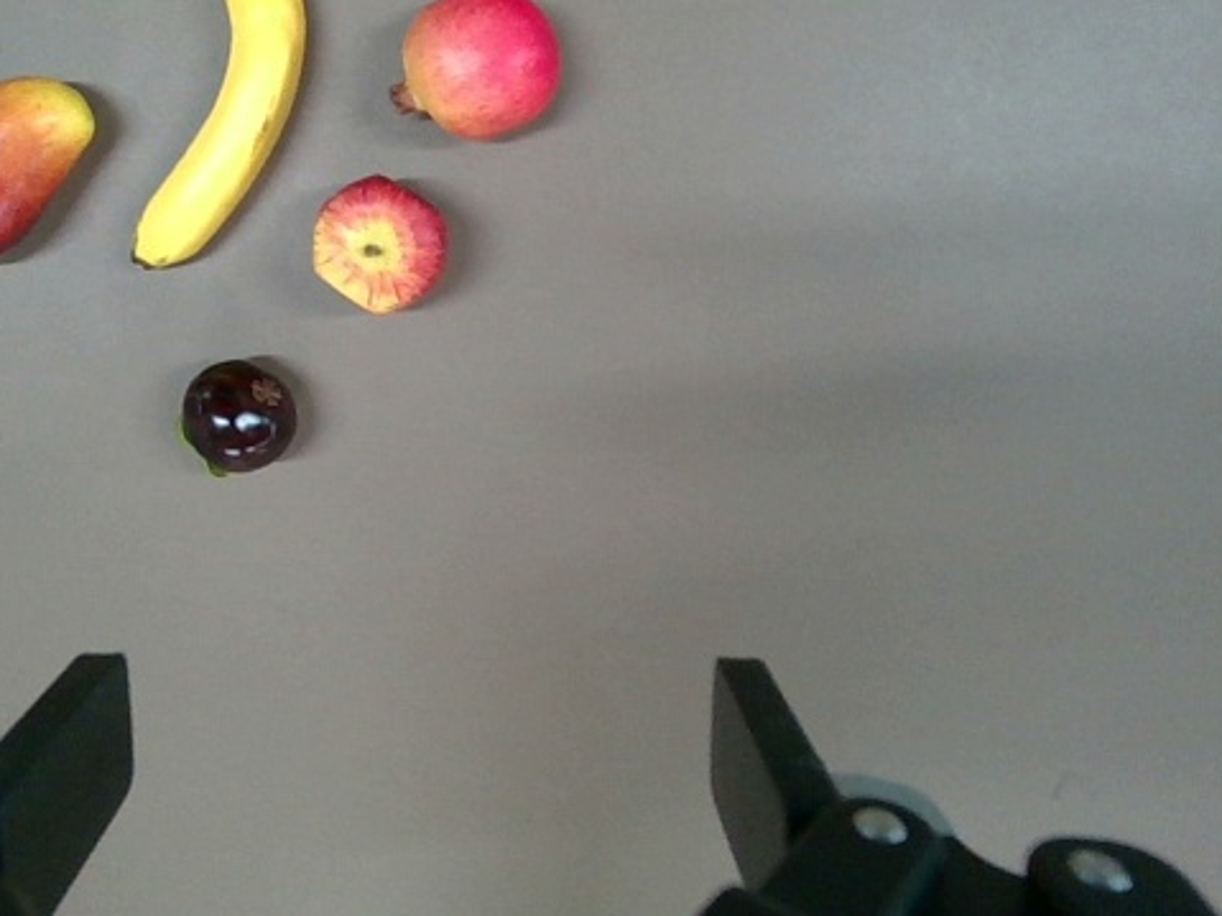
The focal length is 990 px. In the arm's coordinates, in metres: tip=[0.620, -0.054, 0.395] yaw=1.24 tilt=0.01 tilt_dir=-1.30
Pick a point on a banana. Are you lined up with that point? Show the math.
Banana: pixel (195, 202)
Where the gripper would land: (473, 377)
Offset right in the picture ~ -0.141 m
Offset up in the picture ~ 0.100 m
Picture right, in the arm's axes = (cos(yaw), sin(yaw)) = (cos(1.24), sin(1.24)) = (0.325, 0.946)
Picture up, in the arm's axes = (-sin(yaw), cos(yaw)) = (-0.946, 0.325)
Move = offset right * picture right + offset up * picture up = -0.141 * (0.325, 0.946) + 0.100 * (-0.946, 0.325) = (-0.140, -0.101) m
Goal = tip + move = (0.620, -0.054) + (-0.140, -0.101) = (0.480, -0.155) m
Distance to move = sqrt((-0.140)**2 + (-0.101)**2) = 0.173 m
Lined up (within 0.02 m)? 0.173 >= 0.02, so no
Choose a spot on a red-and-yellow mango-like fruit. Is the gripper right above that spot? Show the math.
Red-and-yellow mango-like fruit: pixel (1, 156)
Where the gripper would land: (473, 377)
Offset right in the picture ~ -0.236 m
Offset up in the picture ~ 0.125 m
Picture right, in the arm's axes = (cos(yaw), sin(yaw)) = (cos(1.24), sin(1.24)) = (0.325, 0.946)
Picture up, in the arm's axes = (-sin(yaw), cos(yaw)) = (-0.946, 0.325)
Move = offset right * picture right + offset up * picture up = -0.236 * (0.325, 0.946) + 0.125 * (-0.946, 0.325) = (-0.195, -0.183) m
Goal = tip + move = (0.620, -0.054) + (-0.195, -0.183) = (0.425, -0.237) m
Distance to move = sqrt((-0.195)**2 + (-0.183)**2) = 0.267 m
Lined up (within 0.02 m)? 0.267 >= 0.02, so no
